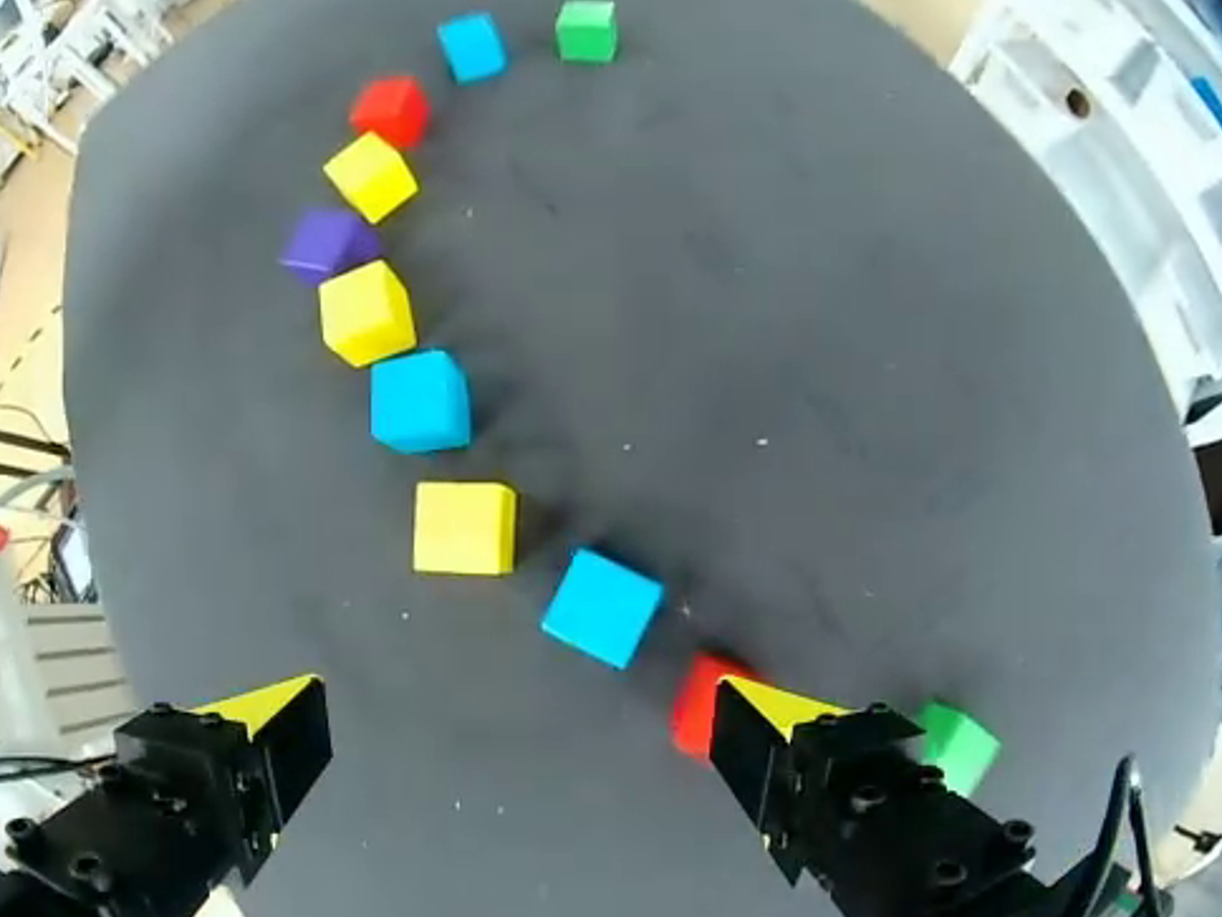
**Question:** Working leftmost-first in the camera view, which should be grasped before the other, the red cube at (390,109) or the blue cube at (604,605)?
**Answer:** the red cube

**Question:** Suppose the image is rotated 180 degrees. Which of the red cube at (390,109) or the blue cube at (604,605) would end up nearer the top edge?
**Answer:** the blue cube

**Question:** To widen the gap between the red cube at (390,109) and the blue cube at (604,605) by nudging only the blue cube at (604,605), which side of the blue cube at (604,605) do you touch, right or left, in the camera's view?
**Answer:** left

